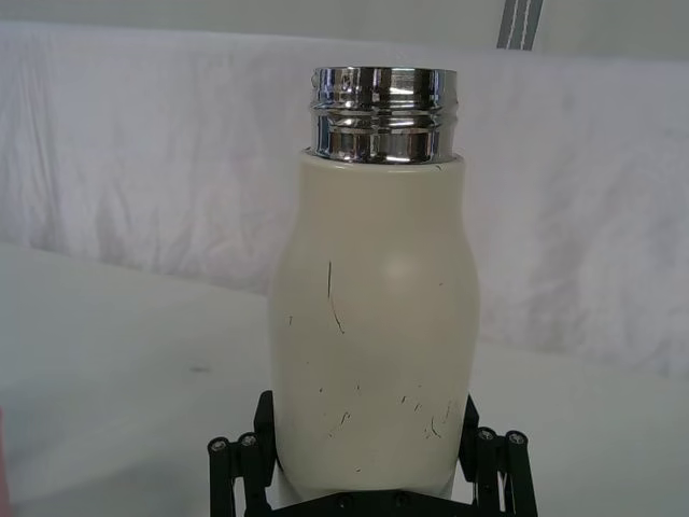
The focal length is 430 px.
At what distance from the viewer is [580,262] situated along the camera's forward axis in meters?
0.488

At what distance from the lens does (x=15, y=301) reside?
48.1 cm

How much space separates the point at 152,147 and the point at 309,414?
0.566 meters

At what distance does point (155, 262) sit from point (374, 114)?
0.624 metres

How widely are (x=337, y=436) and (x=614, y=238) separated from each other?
466 millimetres

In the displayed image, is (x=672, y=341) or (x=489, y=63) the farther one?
(x=672, y=341)

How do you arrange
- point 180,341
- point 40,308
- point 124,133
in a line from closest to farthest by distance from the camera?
point 180,341 < point 40,308 < point 124,133

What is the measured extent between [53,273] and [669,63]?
75.6 centimetres

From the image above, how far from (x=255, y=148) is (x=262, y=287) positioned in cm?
19.5

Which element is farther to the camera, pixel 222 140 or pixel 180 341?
pixel 222 140

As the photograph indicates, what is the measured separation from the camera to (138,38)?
0.541 m

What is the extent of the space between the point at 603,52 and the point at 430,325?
680mm

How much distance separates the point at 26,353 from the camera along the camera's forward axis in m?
0.392

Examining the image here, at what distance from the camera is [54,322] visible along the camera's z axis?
0.444 metres

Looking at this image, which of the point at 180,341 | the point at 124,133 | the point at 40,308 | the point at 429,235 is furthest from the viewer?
the point at 124,133

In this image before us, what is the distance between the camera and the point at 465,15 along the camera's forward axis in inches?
25.12

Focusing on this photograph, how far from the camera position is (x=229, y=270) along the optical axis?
2.028 feet

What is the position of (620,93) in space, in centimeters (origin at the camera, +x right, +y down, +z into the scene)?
(27.8, -17.6, 42.9)

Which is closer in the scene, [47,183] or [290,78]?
[290,78]

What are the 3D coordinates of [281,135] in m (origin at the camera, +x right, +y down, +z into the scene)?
(-0.084, -0.163, 0.529)

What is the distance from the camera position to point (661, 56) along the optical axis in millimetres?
585

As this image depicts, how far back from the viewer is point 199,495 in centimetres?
27.2

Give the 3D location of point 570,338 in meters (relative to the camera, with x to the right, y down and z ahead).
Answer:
(0.273, 0.091, 0.520)
